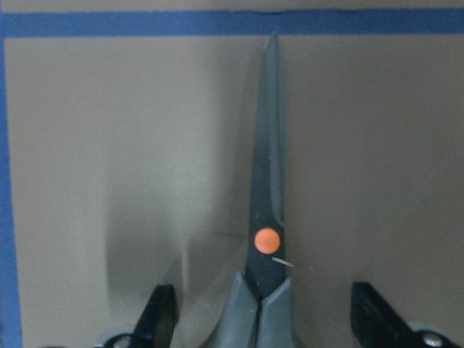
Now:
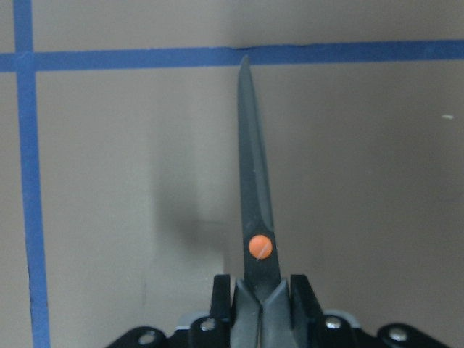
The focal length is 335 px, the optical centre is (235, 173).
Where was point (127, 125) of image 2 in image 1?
[122, 110]
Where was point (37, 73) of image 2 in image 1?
[6, 41]
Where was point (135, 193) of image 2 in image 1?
[132, 197]
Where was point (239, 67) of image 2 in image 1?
[265, 39]
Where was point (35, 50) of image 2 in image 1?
[3, 10]
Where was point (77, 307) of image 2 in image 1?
[58, 336]
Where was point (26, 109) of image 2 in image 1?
out of view
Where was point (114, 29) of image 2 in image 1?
out of view
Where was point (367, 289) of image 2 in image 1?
[420, 320]
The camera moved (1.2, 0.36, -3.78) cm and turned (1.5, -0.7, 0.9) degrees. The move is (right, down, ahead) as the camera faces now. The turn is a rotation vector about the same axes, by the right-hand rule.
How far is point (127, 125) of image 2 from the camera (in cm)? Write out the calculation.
Same point in image 1: (122, 110)
Lens distortion: small
Corrected for the turn = (122, 110) rotated by (-1.5, 0.7, -0.9) degrees = (126, 121)
Parallax in y = 121 - 125 = -4 px, too small to triangulate
Depth ~ 17.8 cm
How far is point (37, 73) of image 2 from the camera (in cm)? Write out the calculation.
Same point in image 1: (6, 41)
Lens distortion: small
Corrected for the turn = (6, 41) rotated by (-1.5, 0.7, -0.9) degrees = (12, 56)
Parallax in x = 12 - 37 = -25 px
Pixels from centre = 12 - 235 = -223 px
Depth = (focal length * move right - pixels from centre * move ahead) / parallax = (335 * 1.2 - (-223) * (-3.78)) / (-25) = (402 - 842.94) / (-25) = -440.94 / (-25) = 17.6 cm
